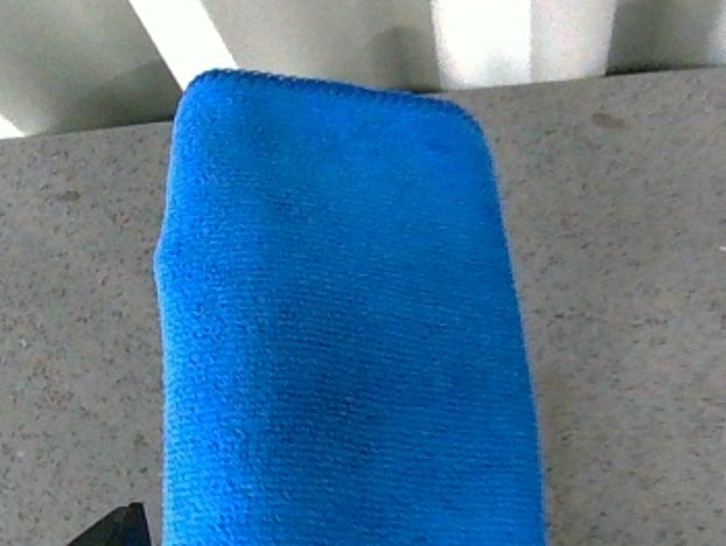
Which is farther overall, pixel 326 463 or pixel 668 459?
pixel 668 459

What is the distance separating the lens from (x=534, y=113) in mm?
438

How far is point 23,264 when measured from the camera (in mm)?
450

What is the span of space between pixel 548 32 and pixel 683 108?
0.080m

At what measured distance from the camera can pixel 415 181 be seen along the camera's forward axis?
0.262 metres

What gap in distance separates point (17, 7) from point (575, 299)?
1.037 ft

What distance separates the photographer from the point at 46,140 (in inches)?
19.16

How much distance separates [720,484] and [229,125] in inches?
9.62

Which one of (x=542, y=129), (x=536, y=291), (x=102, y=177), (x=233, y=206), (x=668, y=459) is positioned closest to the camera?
(x=233, y=206)

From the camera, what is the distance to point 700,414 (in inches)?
13.74

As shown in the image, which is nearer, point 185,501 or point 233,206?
point 185,501

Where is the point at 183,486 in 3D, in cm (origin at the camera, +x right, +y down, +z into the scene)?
(-4.6, 5.5, 20.9)

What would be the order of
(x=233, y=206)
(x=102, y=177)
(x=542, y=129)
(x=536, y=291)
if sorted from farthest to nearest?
1. (x=102, y=177)
2. (x=542, y=129)
3. (x=536, y=291)
4. (x=233, y=206)

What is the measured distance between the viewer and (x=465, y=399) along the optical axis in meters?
0.231

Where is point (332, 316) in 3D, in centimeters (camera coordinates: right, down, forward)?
(-0.8, 1.2, 22.7)

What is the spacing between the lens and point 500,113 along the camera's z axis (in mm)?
442

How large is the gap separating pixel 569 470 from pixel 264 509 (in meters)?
0.189

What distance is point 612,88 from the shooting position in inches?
17.21

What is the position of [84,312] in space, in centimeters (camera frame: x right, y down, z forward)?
(-14.2, 2.1, 42.9)

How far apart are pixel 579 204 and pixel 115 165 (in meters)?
0.252

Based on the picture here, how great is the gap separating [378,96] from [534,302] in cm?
15.2

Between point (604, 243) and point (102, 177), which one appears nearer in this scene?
point (604, 243)

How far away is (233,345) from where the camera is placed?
0.219 m
